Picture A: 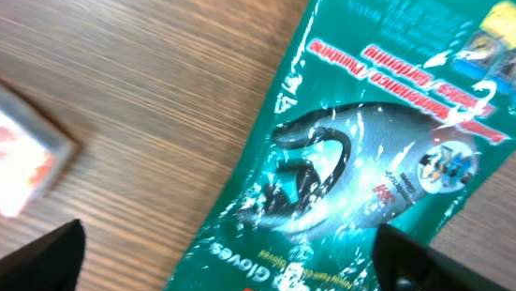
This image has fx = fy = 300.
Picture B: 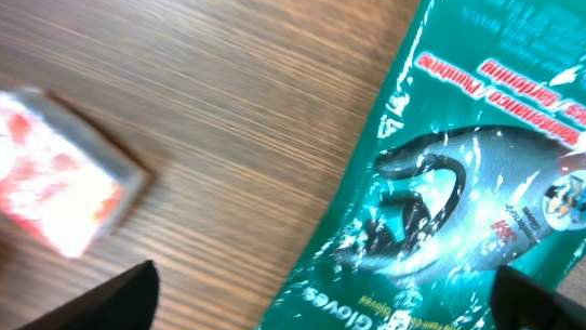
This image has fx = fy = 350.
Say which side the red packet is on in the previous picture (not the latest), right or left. left
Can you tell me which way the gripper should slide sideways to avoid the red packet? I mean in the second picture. right
